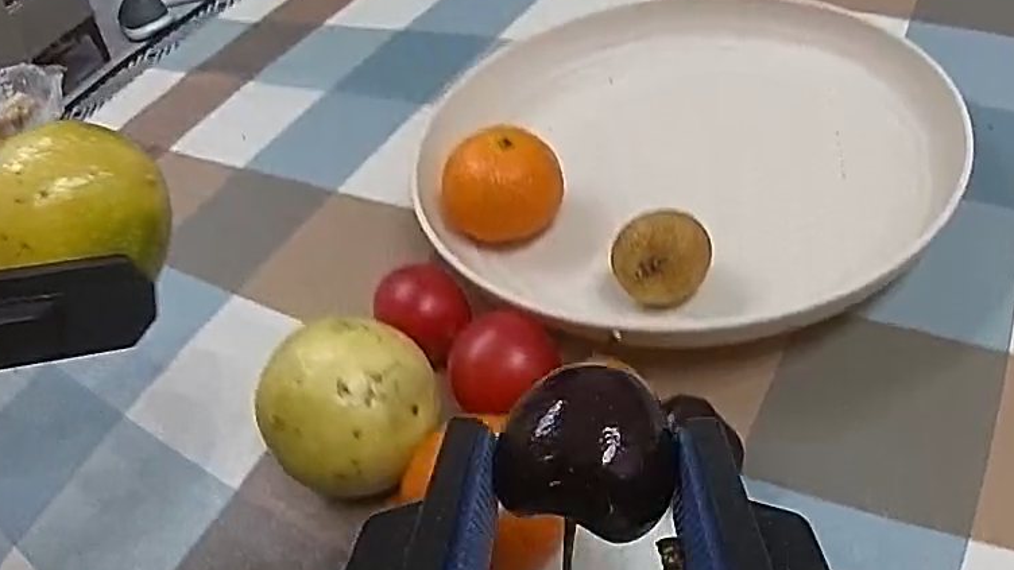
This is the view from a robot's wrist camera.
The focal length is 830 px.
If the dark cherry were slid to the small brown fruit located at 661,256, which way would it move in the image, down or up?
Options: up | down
up
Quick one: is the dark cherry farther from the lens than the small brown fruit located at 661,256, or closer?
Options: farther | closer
closer
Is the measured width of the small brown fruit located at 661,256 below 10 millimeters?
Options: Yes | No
No
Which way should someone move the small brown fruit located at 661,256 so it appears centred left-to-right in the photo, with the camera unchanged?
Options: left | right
left
